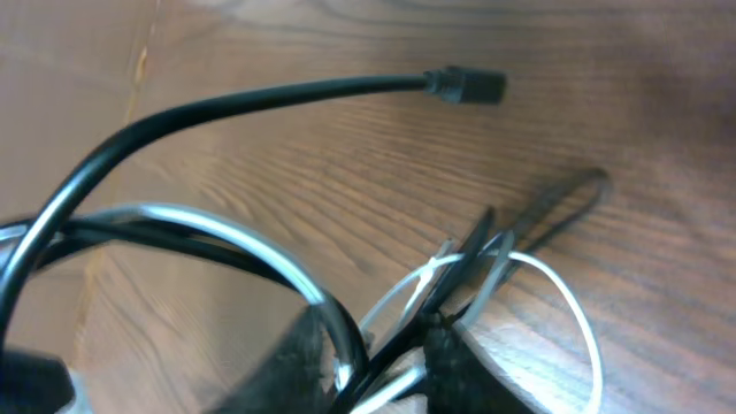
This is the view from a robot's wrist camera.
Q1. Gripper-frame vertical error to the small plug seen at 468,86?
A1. Up 1.5 in

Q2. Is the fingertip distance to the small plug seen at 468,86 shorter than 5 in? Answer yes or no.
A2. No

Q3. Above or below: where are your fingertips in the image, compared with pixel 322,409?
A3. Above

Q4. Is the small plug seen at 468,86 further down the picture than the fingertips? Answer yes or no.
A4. No

